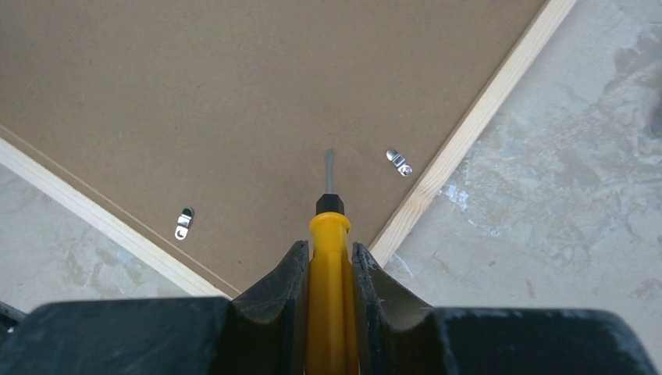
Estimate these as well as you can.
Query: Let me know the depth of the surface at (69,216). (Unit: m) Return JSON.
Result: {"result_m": 0.250}
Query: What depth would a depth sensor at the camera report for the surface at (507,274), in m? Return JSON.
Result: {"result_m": 0.257}
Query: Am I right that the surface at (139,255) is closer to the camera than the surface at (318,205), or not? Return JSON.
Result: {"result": false}
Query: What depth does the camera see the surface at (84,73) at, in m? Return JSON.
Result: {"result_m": 0.244}
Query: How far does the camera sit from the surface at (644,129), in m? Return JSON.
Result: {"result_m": 0.251}
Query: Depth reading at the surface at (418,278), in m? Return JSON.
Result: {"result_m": 0.256}
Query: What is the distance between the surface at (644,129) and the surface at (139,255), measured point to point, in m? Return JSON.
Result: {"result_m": 0.390}
